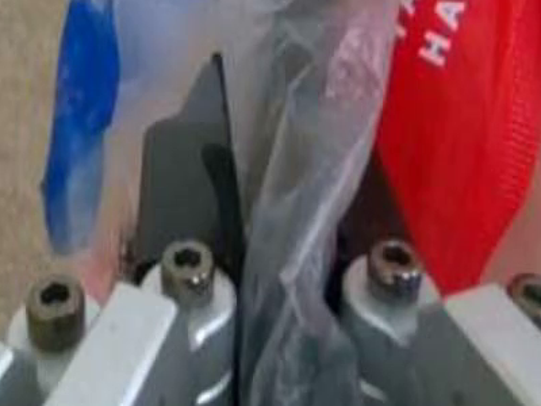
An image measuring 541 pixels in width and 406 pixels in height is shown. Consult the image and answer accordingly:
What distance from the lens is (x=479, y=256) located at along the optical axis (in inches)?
6.10

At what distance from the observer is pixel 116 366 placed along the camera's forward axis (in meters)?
0.076

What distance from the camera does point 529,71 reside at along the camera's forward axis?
0.147m

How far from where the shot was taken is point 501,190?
0.152m

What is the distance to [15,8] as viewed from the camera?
2.125 ft
